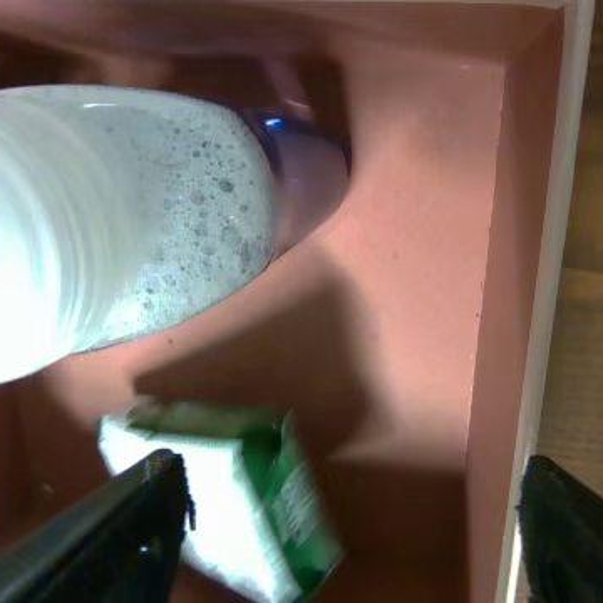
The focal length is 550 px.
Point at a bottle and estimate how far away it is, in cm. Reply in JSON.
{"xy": [36, 218], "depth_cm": 7.1}
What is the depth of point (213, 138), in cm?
9.1
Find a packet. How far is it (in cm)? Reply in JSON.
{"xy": [242, 501], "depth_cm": 18.0}
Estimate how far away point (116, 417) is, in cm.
21.4
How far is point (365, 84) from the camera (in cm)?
17.7
